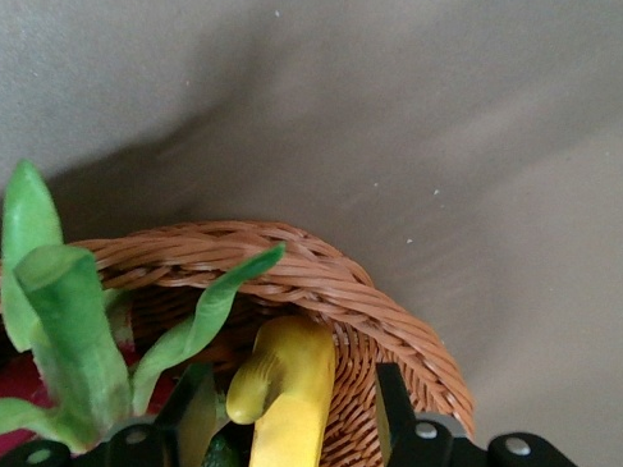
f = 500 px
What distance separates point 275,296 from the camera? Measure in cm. 16.8
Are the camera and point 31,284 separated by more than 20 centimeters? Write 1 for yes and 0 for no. 0
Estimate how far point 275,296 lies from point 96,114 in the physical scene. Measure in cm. 10.6
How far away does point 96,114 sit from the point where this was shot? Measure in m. 0.198
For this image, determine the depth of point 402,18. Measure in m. 0.181
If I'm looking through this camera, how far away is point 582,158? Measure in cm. 21.9
